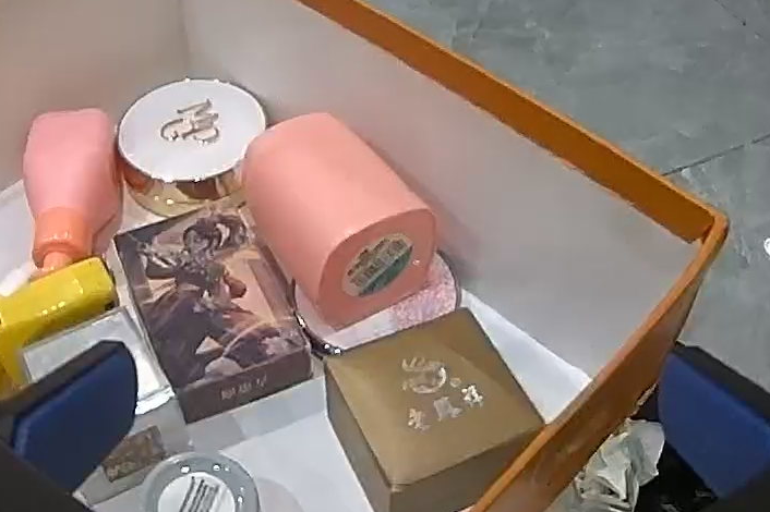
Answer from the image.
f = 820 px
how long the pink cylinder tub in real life Approx. 8.6 cm
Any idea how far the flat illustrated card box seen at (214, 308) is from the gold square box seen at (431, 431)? Approx. 10.4 cm
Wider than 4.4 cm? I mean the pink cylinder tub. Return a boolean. True
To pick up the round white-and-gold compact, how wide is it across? Approx. 7.2 cm
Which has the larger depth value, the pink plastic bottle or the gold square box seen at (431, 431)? The pink plastic bottle
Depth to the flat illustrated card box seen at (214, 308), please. Approx. 30.9 cm
